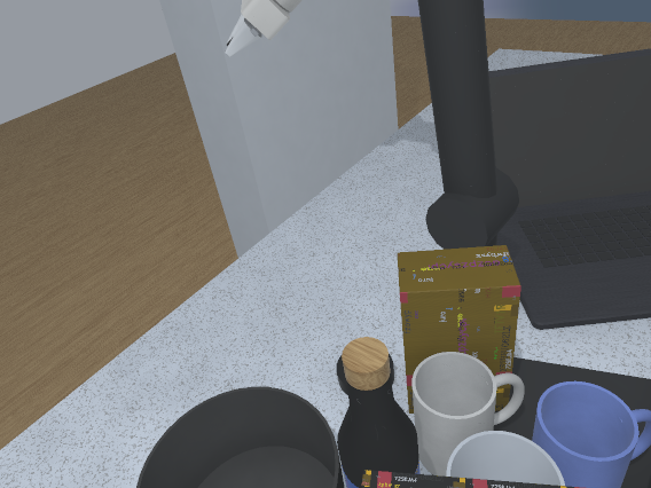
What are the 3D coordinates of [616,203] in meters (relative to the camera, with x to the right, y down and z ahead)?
(0.446, -0.063, 0.785)

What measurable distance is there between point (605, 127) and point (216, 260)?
171.3 cm

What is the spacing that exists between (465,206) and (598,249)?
0.27 meters

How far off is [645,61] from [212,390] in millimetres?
745

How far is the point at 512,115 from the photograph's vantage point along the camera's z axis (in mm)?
757

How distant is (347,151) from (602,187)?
3.248 ft

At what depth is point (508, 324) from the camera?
1.530 feet

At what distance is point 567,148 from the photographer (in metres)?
0.77

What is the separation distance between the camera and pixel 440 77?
50.7cm

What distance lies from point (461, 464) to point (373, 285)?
328 mm

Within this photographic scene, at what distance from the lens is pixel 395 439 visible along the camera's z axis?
0.36 m

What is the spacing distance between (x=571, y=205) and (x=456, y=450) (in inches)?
20.33

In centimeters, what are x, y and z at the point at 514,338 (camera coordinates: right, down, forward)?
(17.5, 8.8, 47.6)

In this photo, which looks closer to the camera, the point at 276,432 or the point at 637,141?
the point at 276,432

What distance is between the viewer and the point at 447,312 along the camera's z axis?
46.2 centimetres

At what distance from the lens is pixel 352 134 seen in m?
1.68

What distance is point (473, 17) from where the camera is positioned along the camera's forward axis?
1.553ft

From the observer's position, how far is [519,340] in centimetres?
61.4

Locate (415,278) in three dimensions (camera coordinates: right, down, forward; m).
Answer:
(0.081, 0.032, 0.464)
